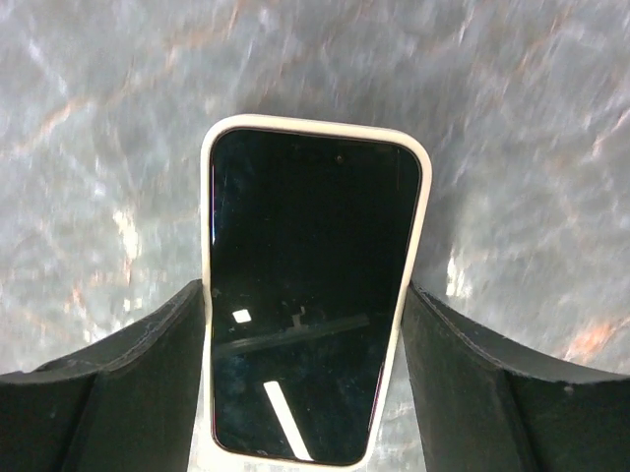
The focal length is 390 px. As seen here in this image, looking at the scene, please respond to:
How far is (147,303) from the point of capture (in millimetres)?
173

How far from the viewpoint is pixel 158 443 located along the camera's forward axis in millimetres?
92

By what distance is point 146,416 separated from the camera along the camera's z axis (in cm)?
8.6

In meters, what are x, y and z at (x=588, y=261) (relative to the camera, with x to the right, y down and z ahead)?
(0.100, 0.009, 0.138)

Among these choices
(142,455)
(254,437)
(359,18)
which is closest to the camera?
(142,455)

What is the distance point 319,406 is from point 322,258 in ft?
0.219

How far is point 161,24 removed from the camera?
133 millimetres

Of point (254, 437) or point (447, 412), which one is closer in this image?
point (447, 412)

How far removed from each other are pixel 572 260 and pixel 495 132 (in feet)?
0.183

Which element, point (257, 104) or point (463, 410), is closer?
point (463, 410)

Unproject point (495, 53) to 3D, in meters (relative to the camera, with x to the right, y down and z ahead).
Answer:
(0.058, -0.058, 0.121)

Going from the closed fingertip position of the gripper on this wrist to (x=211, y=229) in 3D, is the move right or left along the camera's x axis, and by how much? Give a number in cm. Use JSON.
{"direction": "left", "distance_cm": 3.3}

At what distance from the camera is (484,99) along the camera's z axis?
12.6 cm

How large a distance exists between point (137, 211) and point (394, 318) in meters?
0.112

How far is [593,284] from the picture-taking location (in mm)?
141

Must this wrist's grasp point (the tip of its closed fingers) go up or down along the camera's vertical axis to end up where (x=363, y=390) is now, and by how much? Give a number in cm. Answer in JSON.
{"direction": "down", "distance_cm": 4.2}

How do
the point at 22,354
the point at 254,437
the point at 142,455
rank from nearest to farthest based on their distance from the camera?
the point at 142,455 < the point at 254,437 < the point at 22,354

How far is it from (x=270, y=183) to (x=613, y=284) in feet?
0.427

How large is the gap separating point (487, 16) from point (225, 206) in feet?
0.337

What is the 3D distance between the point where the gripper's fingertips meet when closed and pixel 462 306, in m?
0.061

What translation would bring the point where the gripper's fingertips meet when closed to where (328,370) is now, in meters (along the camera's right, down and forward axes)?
(0.008, 0.032, 0.003)

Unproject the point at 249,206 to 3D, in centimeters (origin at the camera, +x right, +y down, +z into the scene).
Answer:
(-2.1, -1.0, 13.0)

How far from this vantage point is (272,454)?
6.68 inches

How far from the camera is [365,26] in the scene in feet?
0.407

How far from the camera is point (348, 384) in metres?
0.154

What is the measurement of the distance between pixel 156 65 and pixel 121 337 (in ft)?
0.323

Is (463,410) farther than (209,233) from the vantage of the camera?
No
